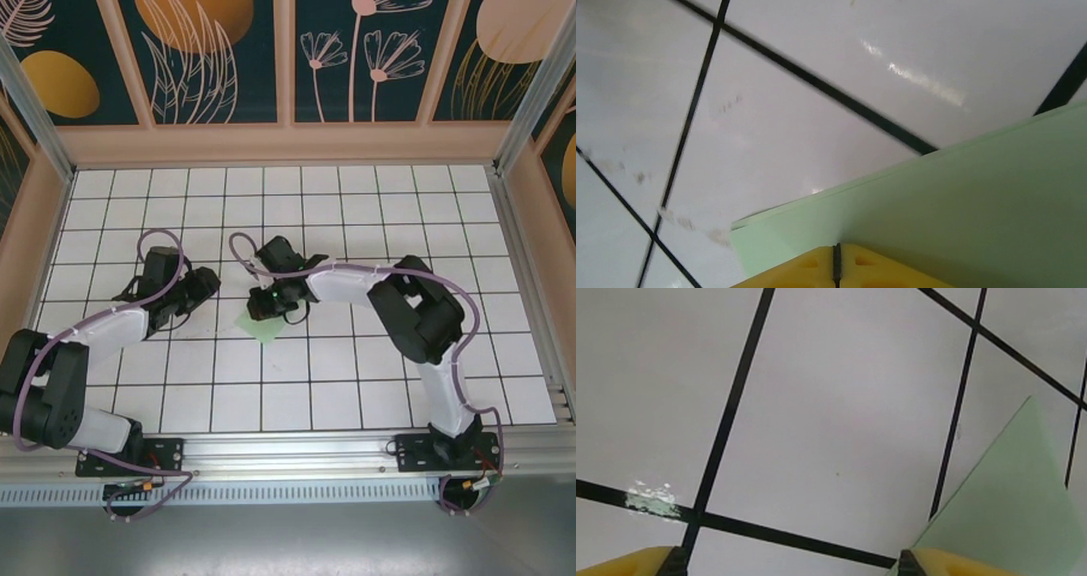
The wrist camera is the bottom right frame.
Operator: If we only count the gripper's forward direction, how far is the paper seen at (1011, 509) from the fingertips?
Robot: approx. 4.7 in
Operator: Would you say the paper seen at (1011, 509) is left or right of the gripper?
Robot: right
